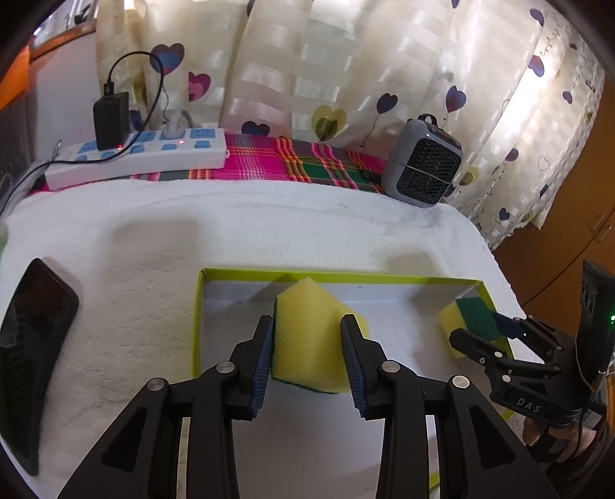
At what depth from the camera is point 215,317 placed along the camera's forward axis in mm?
138

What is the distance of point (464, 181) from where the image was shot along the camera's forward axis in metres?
0.53

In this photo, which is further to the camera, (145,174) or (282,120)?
(282,120)

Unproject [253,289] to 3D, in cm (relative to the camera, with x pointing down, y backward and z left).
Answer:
(1.7, -14.1, 3.3)

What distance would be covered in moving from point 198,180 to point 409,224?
271 millimetres

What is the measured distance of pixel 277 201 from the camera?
0.24 m

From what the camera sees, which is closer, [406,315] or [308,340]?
[308,340]

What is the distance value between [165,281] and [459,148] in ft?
1.31

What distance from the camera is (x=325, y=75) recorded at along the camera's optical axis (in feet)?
0.90

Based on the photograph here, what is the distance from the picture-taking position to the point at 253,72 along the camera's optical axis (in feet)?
0.79

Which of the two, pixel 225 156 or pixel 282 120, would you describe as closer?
pixel 225 156

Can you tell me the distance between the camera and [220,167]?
25.8 centimetres

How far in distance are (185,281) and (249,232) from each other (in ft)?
0.23

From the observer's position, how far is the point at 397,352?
6.44 inches

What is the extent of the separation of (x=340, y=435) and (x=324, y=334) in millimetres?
70

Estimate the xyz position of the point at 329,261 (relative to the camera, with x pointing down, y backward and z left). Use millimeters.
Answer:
(1, -205, -20)

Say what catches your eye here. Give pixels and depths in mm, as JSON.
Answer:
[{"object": "white towel", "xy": [154, 230], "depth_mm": 163}, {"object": "small grey heater", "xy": [423, 161], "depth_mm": 290}, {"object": "yellow sponge", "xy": [308, 338], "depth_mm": 114}, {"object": "shallow lime-rimmed box", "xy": [198, 319], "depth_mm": 110}, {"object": "plaid cloth", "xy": [300, 161], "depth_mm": 327}, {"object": "power strip", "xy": [146, 154], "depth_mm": 202}]

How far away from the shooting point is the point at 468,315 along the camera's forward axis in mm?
169
